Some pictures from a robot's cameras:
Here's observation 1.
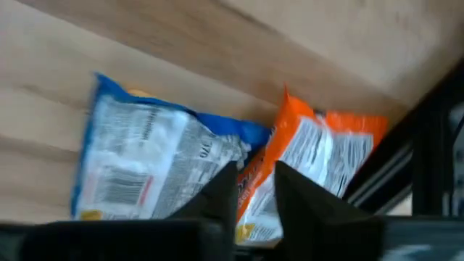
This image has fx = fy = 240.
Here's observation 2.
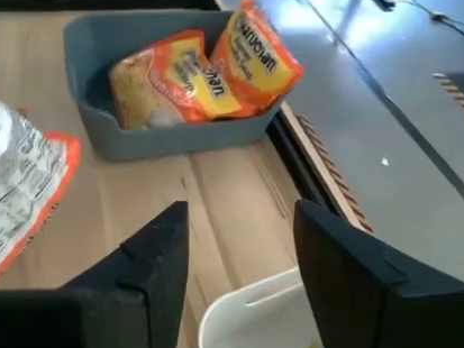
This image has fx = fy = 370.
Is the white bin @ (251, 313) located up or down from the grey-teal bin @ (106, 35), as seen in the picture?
Down

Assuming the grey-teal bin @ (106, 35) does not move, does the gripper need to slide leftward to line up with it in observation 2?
Yes

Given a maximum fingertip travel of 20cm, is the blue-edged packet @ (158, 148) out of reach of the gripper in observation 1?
No

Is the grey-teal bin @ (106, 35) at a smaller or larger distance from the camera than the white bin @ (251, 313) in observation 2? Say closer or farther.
Farther

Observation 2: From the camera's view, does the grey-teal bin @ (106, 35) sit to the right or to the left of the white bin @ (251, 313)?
Left

